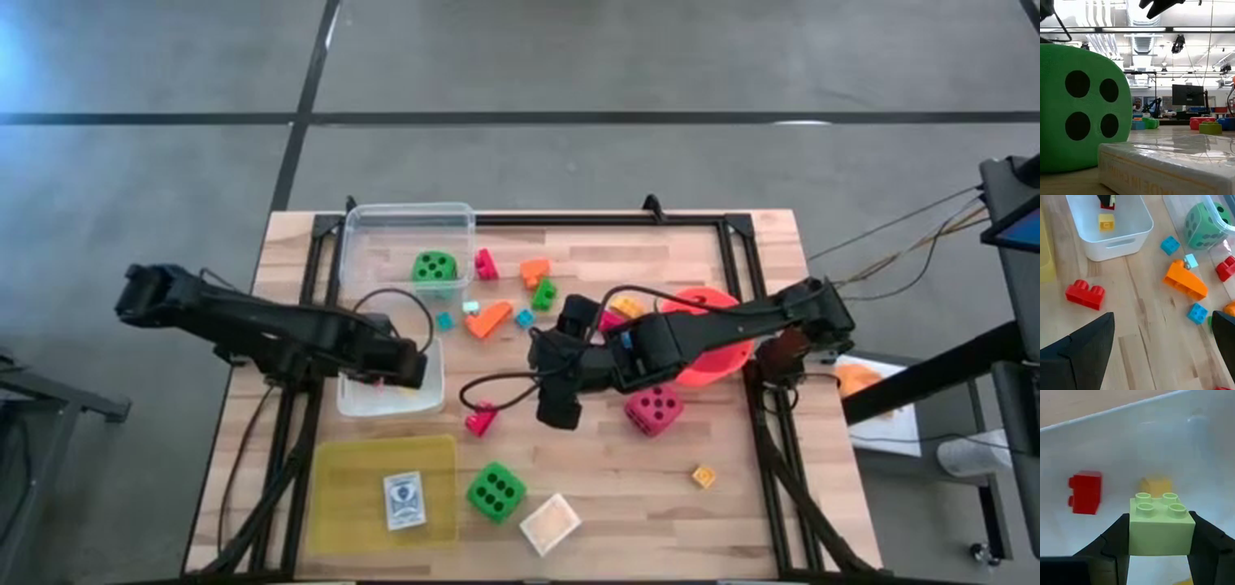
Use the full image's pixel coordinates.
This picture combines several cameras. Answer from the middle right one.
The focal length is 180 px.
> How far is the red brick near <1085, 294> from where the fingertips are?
23.4 cm
